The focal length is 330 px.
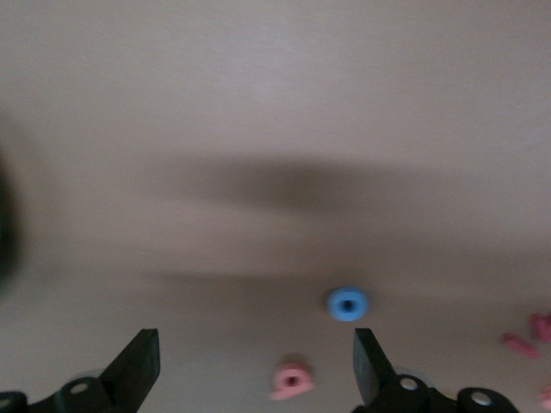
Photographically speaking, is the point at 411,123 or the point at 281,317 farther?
the point at 281,317

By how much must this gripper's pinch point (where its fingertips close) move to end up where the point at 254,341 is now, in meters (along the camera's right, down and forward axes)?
(-0.008, 0.040, 0.096)

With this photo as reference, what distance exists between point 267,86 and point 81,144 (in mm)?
129

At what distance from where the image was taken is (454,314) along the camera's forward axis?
0.25 m

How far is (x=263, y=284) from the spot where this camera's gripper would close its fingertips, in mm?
84

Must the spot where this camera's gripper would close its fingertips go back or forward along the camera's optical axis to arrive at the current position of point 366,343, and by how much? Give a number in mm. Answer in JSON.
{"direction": "back", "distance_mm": 32}

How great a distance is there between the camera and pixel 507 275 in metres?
0.25

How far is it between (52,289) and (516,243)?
344mm

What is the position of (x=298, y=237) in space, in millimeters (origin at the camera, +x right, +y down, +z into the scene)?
(14, 20, 238)

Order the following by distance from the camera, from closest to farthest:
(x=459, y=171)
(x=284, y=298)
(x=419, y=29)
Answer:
(x=419, y=29) → (x=459, y=171) → (x=284, y=298)

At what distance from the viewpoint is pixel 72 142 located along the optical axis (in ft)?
0.72

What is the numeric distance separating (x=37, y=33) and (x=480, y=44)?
27.4cm

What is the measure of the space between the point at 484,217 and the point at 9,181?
0.33 metres

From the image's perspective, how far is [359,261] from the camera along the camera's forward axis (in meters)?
0.24

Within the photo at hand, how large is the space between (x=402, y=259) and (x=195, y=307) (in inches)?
6.24

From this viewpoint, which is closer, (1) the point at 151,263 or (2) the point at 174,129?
(2) the point at 174,129

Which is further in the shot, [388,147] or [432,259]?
[432,259]

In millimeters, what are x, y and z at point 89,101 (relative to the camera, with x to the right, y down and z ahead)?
(-122, -70, 214)

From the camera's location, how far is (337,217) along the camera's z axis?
0.767ft

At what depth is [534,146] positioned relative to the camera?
0.725 ft

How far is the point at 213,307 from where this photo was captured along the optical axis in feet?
0.83

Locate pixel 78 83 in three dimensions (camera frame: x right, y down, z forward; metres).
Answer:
(-0.127, -0.081, 0.211)

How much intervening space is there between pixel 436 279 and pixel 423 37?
0.17 m

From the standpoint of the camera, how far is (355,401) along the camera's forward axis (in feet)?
0.90

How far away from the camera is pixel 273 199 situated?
0.23m

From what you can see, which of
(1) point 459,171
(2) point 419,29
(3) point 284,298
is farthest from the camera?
(3) point 284,298

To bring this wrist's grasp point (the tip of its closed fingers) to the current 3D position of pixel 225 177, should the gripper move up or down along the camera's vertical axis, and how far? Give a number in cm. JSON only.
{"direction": "up", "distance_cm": 8.4}
